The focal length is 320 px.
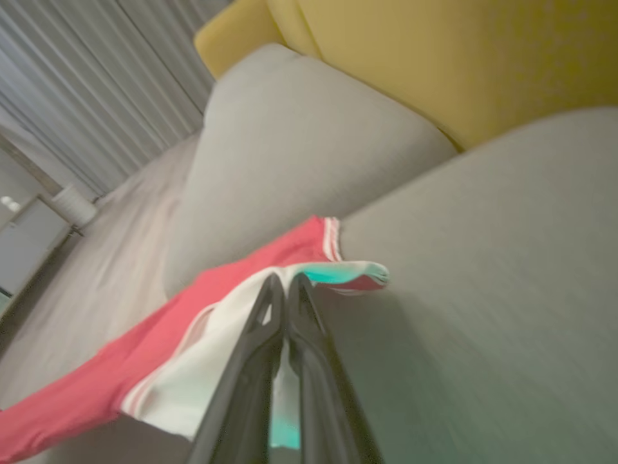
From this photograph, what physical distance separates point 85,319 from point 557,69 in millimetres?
1871

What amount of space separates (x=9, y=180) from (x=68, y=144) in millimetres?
863

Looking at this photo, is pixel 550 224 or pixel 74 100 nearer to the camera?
pixel 550 224

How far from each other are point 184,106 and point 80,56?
1023mm

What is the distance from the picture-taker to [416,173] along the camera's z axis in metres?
0.490

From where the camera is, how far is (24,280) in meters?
1.994

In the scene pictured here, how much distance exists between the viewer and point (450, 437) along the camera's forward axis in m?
0.168

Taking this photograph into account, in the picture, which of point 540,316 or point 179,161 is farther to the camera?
point 179,161

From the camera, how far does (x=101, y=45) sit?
2916 mm

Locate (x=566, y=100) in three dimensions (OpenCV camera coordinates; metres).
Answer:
(0.317, -0.161, 0.418)

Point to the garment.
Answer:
(179, 387)

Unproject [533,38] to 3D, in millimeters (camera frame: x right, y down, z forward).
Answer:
(251, -217, 381)

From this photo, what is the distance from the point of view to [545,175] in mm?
284

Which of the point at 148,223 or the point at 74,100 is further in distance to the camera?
the point at 74,100

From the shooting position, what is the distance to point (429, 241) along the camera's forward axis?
281mm

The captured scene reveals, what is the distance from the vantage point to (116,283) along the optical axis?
5.179 ft

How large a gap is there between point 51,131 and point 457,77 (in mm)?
4079

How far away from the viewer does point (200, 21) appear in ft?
9.837
